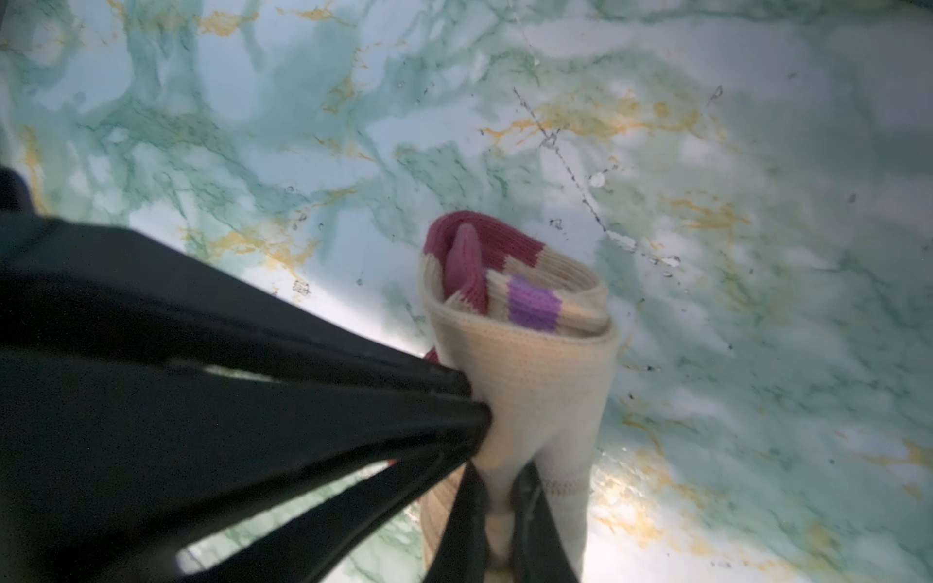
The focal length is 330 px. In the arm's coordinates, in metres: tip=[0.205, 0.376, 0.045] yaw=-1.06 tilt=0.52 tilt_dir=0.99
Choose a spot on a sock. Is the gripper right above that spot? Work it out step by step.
Sock: pixel (523, 329)
Going straight down, the gripper lands at: (488, 469)
Offset right in the image ≈ 0.013 m
Offset up in the image ≈ 0.041 m
Image right, in the arm's axes = (cos(yaw), sin(yaw)) = (cos(-1.06), sin(-1.06)) = (0.489, -0.872)
Image up, in the arm's axes = (-sin(yaw), cos(yaw)) = (0.872, 0.489)
Move = offset right * image right + offset up * image up = 0.013 * (0.489, -0.872) + 0.041 * (0.872, 0.489) = (0.042, 0.009) m
New position = tip + move = (0.205, 0.376) + (0.042, 0.009) = (0.247, 0.385) m
Distance to move = sqrt(0.042^2 + 0.009^2) = 0.043 m
Lined up (within 0.02 m)? 0.043 >= 0.02, so no
